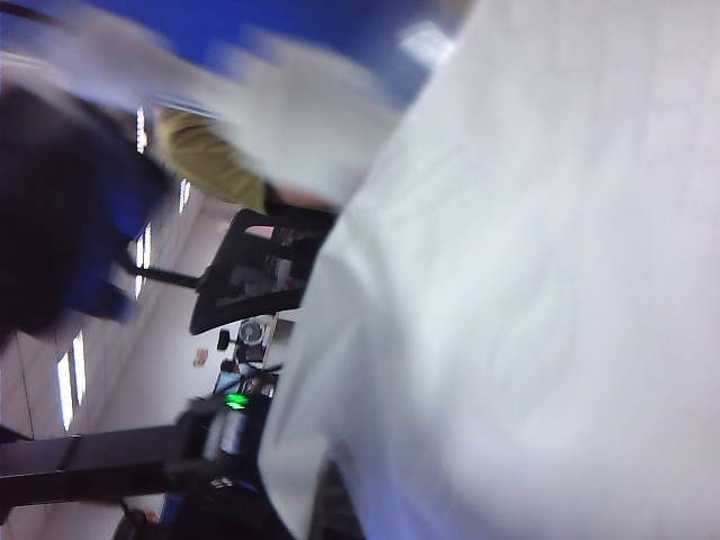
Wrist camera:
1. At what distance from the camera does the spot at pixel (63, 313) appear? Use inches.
I'd say 6.2 in.
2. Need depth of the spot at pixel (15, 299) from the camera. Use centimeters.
The spot at pixel (15, 299) sits about 15.7 cm away.
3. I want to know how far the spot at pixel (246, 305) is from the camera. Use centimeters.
Its depth is about 113.3 cm.
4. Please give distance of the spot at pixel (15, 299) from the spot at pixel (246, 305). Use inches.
approx 39.0 in
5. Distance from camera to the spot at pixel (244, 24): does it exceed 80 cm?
No.
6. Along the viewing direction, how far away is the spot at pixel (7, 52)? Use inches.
About 16.6 in.
